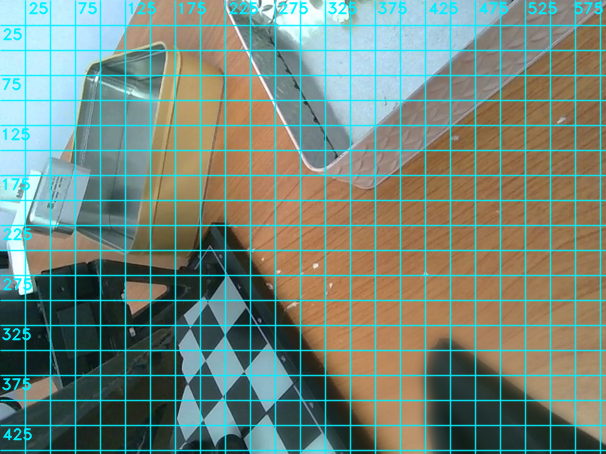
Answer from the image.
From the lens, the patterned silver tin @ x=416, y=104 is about 0.169 m away.
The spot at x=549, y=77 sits 0.172 m from the camera.
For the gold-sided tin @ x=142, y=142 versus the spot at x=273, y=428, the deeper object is the gold-sided tin @ x=142, y=142.
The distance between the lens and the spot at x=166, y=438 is 0.085 m.
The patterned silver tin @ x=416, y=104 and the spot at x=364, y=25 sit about 0.105 m from each other.
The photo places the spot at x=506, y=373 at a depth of 0.173 m.
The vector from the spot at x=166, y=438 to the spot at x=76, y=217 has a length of 0.178 m.
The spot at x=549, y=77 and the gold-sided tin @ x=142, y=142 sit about 0.393 m from each other.
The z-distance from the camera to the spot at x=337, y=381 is 0.230 m.
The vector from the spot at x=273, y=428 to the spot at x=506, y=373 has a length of 0.146 m.
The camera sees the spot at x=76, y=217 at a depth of 0.220 m.
